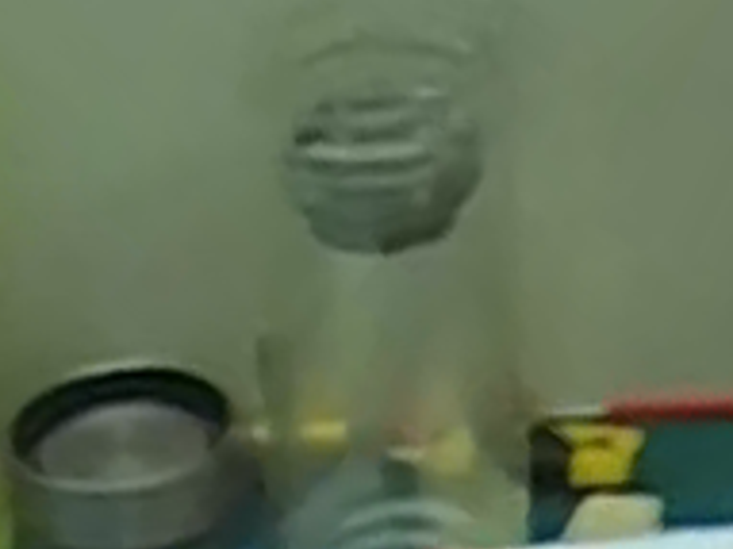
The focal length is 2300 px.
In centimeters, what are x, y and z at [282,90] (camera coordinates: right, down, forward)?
(-2.7, -5.8, 72.6)

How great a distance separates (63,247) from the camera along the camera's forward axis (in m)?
0.736

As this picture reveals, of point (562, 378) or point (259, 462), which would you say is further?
point (562, 378)

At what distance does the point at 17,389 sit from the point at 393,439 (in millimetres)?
127

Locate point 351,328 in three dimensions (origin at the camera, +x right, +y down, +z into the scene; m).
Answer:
(-0.005, 0.016, 0.700)

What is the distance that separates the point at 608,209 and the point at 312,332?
0.155 m

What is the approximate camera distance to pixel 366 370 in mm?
712

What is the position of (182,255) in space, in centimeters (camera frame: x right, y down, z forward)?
(-6.1, -0.6, 75.8)

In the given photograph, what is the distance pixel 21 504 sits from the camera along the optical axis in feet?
2.435

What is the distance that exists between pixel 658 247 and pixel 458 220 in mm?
178

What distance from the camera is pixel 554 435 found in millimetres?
776

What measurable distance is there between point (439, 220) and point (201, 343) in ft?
0.474

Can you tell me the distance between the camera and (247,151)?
74.9cm

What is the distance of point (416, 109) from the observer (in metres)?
0.625

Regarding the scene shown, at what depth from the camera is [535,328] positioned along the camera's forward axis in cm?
80.8

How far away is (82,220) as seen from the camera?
0.734m

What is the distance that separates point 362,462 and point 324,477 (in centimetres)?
1.4

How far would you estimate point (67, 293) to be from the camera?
2.450 feet

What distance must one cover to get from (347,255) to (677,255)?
18.8 cm
